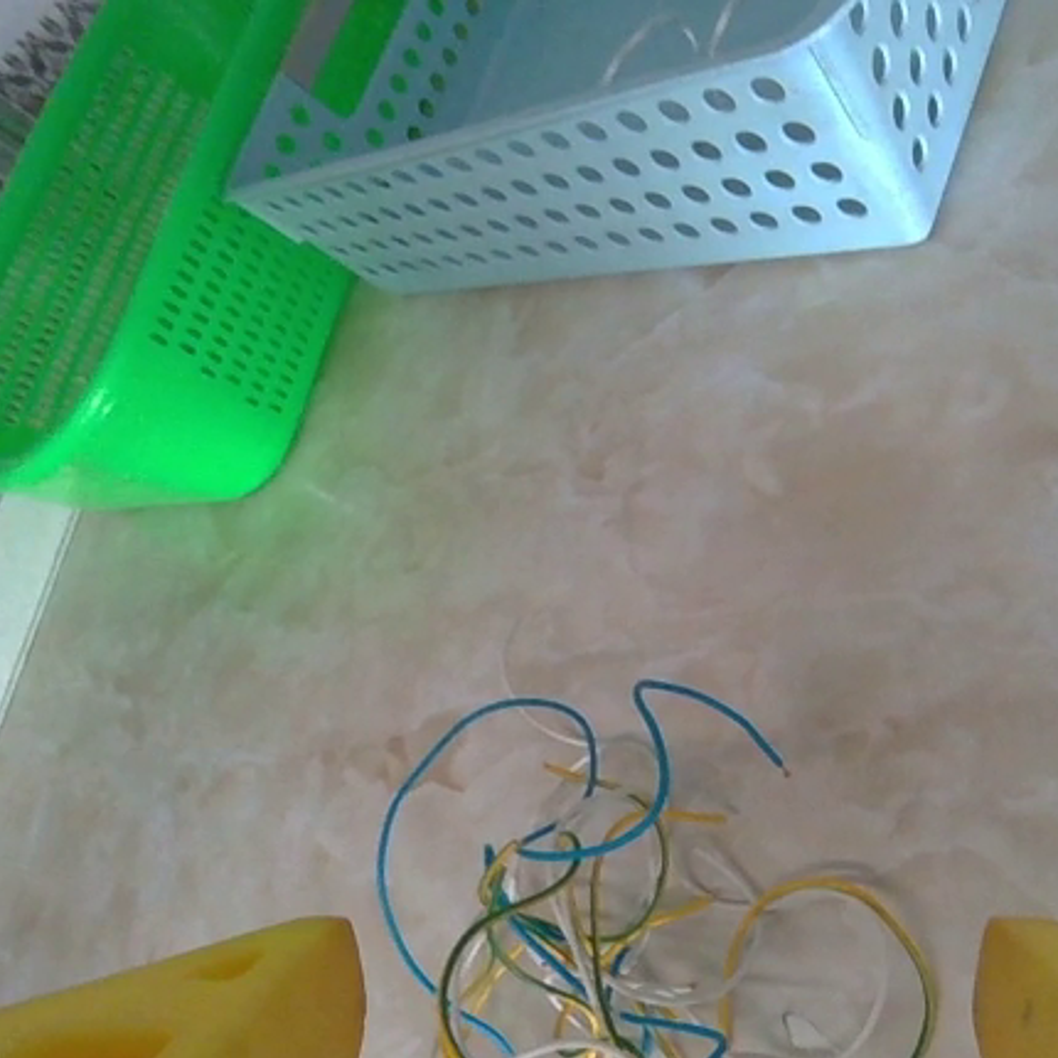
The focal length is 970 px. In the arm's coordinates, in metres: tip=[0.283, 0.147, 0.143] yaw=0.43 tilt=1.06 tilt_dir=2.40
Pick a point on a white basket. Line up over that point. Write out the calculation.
White basket: pixel (525, 141)
Spot straight below the gripper: (1054, 1030)
Error right in the image ≈ -0.084 m
Error up in the image ≈ 0.239 m
Image right, in the arm's axes = (cos(yaw), sin(yaw)) = (cos(0.43), sin(0.43)) = (0.909, 0.417)
Image up, in the arm's axes = (-sin(yaw), cos(yaw)) = (-0.417, 0.909)
Move = error right × image right + error up × image up = -0.084 × (0.909, 0.417) + 0.239 × (-0.417, 0.909) = (-0.176, 0.182) m
Target = tip + move = (0.283, 0.147) + (-0.176, 0.182) = (0.107, 0.329) m
Length of the move = √((-0.176)² + 0.182²) = 0.253 m
Lined up before moving (within 0.02 m)? 0.253 ≥ 0.02, so no
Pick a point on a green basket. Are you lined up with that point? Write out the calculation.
Green basket: pixel (131, 338)
Spot straight below the gripper: (1054, 1030)
Error right in the image ≈ -0.262 m
Error up in the image ≈ 0.242 m
Image right, in the arm's axes = (cos(yaw), sin(yaw)) = (cos(0.43), sin(0.43)) = (0.909, 0.417)
Image up, in the arm's axes = (-sin(yaw), cos(yaw)) = (-0.417, 0.909)
Move = error right × image right + error up × image up = -0.262 × (0.909, 0.417) + 0.242 × (-0.417, 0.909) = (-0.339, 0.111) m
Target = tip + move = (0.283, 0.147) + (-0.339, 0.111) = (-0.056, 0.258) m
Length of the move = √((-0.339)² + 0.111²) = 0.357 m
Lined up (within 0.02 m)? 0.357 ≥ 0.02, so no
